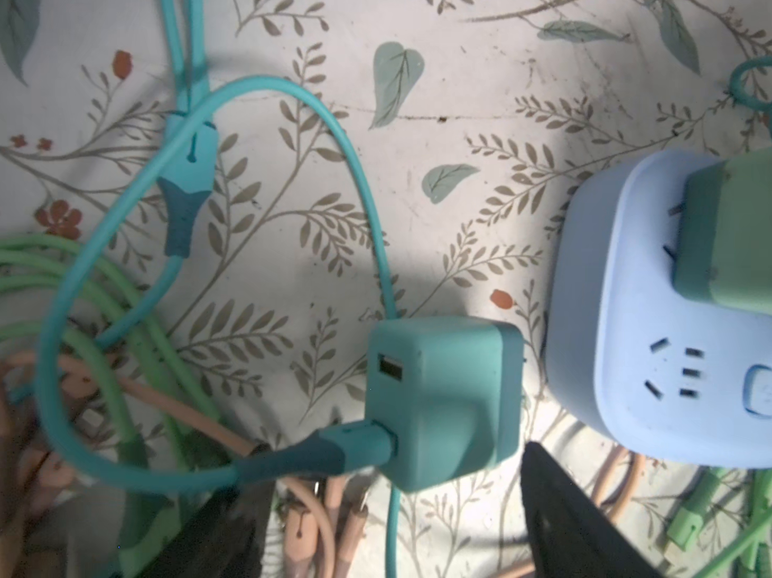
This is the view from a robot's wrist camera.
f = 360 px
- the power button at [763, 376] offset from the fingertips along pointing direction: 3cm
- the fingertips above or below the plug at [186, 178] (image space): below
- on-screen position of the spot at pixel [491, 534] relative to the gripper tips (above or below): below
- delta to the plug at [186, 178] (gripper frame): 6cm to the left, then 6cm up, then 4cm forward
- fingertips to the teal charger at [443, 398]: 2cm
